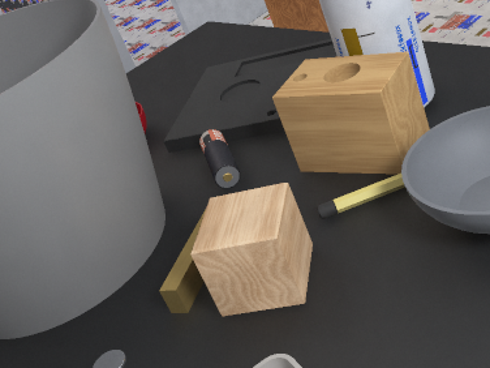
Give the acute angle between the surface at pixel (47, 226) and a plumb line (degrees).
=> 9 degrees.
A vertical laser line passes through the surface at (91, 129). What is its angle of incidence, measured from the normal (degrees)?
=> 82 degrees.
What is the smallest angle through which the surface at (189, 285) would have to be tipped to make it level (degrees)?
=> 90 degrees.
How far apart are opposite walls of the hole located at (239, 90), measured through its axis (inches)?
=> 1.6 inches.
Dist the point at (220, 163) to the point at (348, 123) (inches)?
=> 4.5 inches.
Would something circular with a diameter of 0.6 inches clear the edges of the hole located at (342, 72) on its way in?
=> Yes.
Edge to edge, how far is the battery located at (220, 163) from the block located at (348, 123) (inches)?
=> 1.9 inches.
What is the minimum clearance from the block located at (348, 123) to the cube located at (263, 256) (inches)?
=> 3.1 inches.
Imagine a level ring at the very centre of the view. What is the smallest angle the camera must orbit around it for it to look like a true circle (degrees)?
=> 60 degrees.
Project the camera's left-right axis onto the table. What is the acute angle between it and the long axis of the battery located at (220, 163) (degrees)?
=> 77 degrees.
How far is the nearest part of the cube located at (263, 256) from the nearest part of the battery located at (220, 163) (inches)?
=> 3.5 inches.
